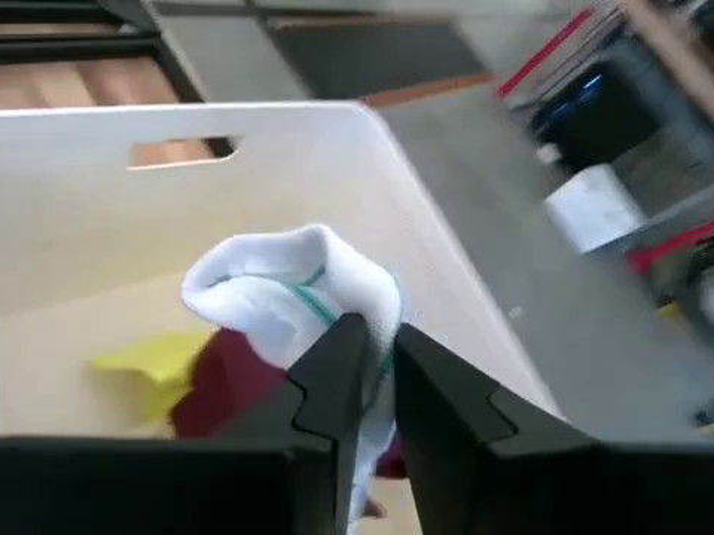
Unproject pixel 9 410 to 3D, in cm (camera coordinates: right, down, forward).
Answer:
(-25.4, 10.5, 33.4)

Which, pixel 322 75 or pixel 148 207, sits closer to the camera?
pixel 148 207

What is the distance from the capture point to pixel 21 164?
245 mm

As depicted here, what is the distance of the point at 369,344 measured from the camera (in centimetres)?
10.4

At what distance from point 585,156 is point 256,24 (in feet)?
6.274

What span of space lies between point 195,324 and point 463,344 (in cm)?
23.8

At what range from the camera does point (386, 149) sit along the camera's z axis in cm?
37.1

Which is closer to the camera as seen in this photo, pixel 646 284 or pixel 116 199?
pixel 116 199

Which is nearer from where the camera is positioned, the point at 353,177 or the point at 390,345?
the point at 390,345

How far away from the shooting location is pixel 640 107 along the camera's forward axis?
255.2cm

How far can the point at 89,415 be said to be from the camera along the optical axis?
0.350m

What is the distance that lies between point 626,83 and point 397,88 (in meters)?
1.244

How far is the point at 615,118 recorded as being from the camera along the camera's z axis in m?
2.637

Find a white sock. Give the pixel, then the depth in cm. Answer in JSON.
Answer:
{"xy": [292, 303], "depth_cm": 11.8}

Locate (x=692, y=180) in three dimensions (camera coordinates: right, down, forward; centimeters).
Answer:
(174.8, -45.4, 261.3)

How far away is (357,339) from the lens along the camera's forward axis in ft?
0.305

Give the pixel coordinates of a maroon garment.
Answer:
[247, 394]

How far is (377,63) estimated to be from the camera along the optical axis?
2291 mm

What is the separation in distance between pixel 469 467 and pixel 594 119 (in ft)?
9.959
